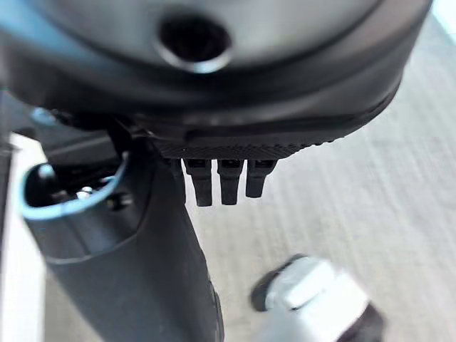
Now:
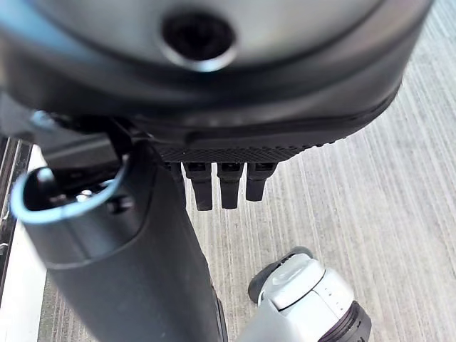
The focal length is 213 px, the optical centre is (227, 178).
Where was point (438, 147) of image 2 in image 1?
[414, 144]
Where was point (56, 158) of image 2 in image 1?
on the gripper
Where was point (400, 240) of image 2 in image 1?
[387, 236]
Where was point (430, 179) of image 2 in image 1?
[410, 175]
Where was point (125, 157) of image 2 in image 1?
on the gripper
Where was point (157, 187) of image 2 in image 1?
on the gripper
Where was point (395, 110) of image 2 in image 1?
hidden
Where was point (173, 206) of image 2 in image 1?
on the gripper
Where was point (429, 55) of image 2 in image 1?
hidden
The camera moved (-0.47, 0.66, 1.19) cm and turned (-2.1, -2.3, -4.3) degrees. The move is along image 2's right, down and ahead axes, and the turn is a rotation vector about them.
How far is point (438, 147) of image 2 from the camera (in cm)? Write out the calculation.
Same point in image 1: (414, 144)
Lens distortion: small
Corrected for the turn = (414, 144) rotated by (2.1, 2.3, 4.3) degrees = (433, 150)
Shift in x = 433 - 438 = -5 px, too small to triangulate
Depth: about 55.9 cm
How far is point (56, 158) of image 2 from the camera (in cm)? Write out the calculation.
Same point in image 1: it moves with the camera, so can't triangulate
Depth: about 5.2 cm
